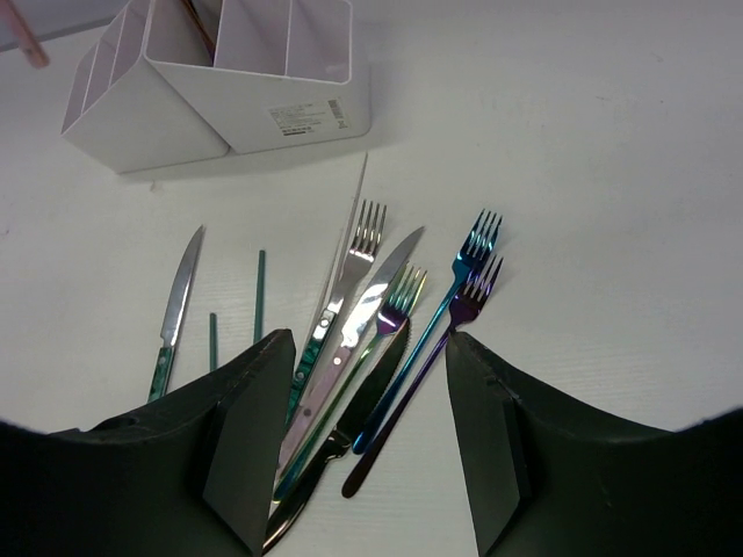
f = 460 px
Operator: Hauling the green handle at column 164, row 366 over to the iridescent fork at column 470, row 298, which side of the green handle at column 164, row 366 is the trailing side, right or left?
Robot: left
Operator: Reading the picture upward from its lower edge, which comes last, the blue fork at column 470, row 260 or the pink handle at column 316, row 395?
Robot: the blue fork
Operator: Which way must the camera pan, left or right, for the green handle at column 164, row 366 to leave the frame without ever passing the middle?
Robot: right
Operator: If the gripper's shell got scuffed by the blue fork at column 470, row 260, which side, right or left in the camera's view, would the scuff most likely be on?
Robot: right
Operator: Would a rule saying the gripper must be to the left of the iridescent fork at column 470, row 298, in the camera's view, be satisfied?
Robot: yes
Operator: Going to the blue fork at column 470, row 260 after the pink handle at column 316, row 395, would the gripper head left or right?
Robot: right
